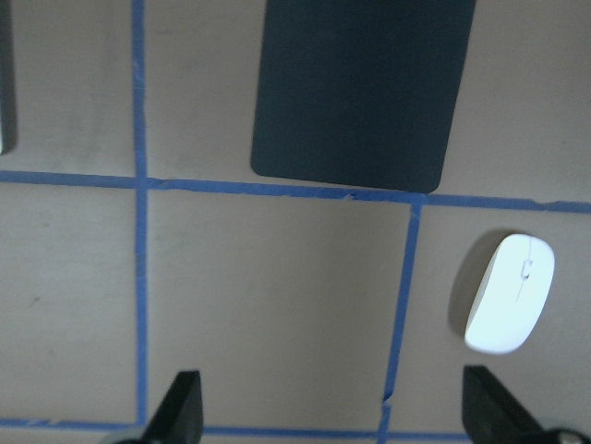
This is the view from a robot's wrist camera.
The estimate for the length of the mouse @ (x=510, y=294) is 12 cm.
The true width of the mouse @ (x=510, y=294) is 6 cm.
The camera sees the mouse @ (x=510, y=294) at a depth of 37 cm.
